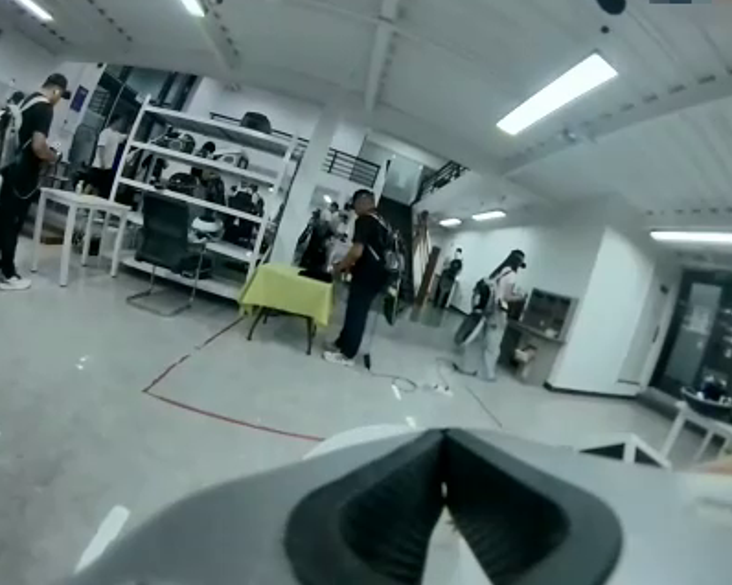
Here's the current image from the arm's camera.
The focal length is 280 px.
The camera depth at pixel 532,343 is 3.60 m.
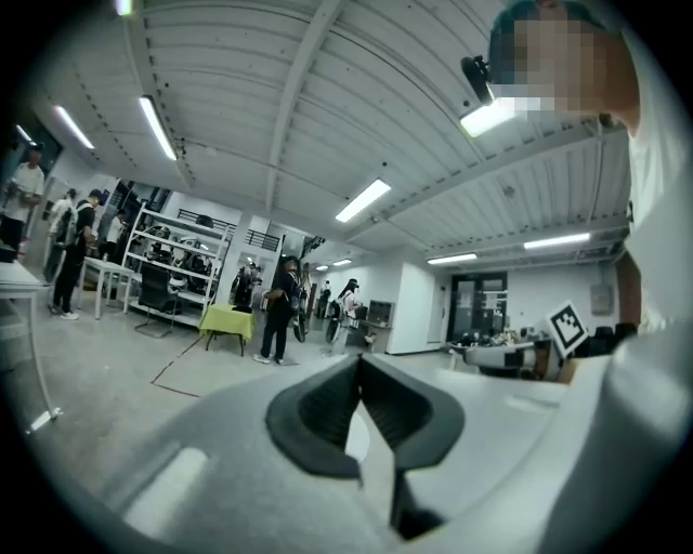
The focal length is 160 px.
The camera depth at pixel 391,208 is 3.14 m.
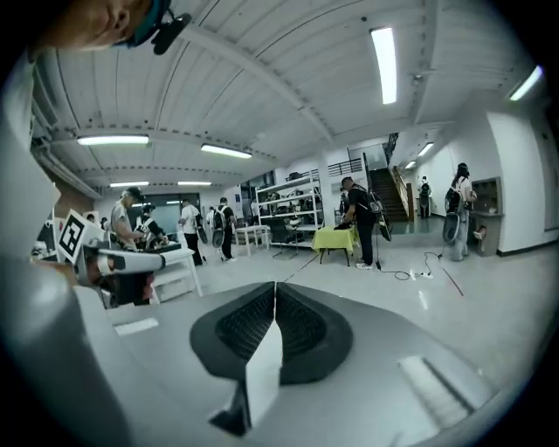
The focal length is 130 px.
The camera depth at pixel 197,254 is 3.17 m.
